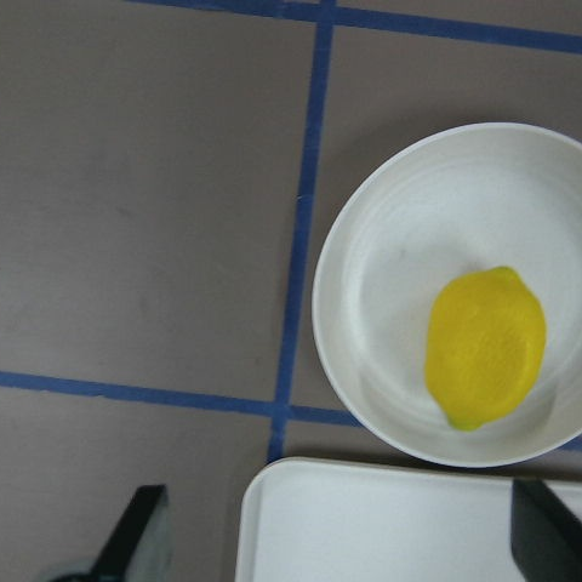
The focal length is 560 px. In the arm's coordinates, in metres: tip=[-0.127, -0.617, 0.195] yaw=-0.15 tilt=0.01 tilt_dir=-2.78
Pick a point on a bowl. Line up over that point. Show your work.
Bowl: pixel (479, 197)
Spot straight below the gripper: (318, 356)
Error right in the picture ≈ 0.097 m
Error up in the picture ≈ 0.090 m
Picture right, in the arm's axes = (cos(yaw), sin(yaw)) = (cos(-0.15), sin(-0.15)) = (0.989, -0.149)
Picture up, in the arm's axes = (-sin(yaw), cos(yaw)) = (0.149, 0.989)
Move = error right × picture right + error up × picture up = 0.097 × (0.989, -0.149) + 0.090 × (0.149, 0.989) = (0.109, 0.075) m
Goal = tip + move = (-0.127, -0.617) + (0.109, 0.075) = (-0.018, -0.542) m
Length of the move = √(0.109² + 0.075²) = 0.132 m
Already lined up (within 0.02 m)? 0.132 ≥ 0.02, so no
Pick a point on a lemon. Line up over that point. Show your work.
Lemon: pixel (488, 321)
Spot straight below the gripper: (318, 356)
Error right in the picture ≈ 0.087 m
Error up in the picture ≈ 0.024 m
Picture right, in the arm's axes = (cos(yaw), sin(yaw)) = (cos(-0.15), sin(-0.15)) = (0.989, -0.149)
Picture up, in the arm's axes = (-sin(yaw), cos(yaw)) = (0.149, 0.989)
Move = error right × picture right + error up × picture up = 0.087 × (0.989, -0.149) + 0.024 × (0.149, 0.989) = (0.090, 0.011) m
Goal = tip + move = (-0.127, -0.617) + (0.090, 0.011) = (-0.037, -0.606) m
Length of the move = √(0.090² + 0.011²) = 0.091 m
Already lined up (within 0.02 m)? 0.091 ≥ 0.02, so no
